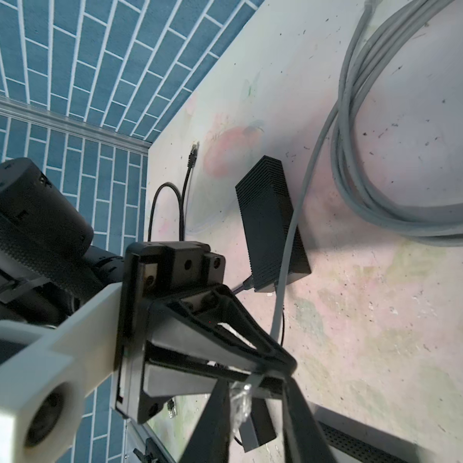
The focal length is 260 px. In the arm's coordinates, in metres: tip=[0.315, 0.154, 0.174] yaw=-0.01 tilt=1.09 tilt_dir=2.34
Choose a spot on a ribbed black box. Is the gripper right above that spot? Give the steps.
Ribbed black box: at (262, 190)
Spot straight below the gripper: (425, 346)
Gap right in the picture ≈ -0.141 m
Gap up in the picture ≈ 0.153 m
Picture right, in the arm's axes = (cos(yaw), sin(yaw)) = (cos(-0.01), sin(-0.01)) = (1.000, -0.010)
Picture up, in the arm's axes = (-sin(yaw), cos(yaw)) = (0.010, 1.000)
Move = gap right × picture right + gap up × picture up = -0.141 × (1.000, -0.010) + 0.153 × (0.010, 1.000) = (-0.139, 0.154) m
Goal = tip + move = (0.315, 0.154) + (-0.139, 0.154) = (0.176, 0.308) m
Distance to move = √((-0.139)² + 0.154²) = 0.207 m
Lined up (within 0.02 m)? 0.207 ≥ 0.02, so no
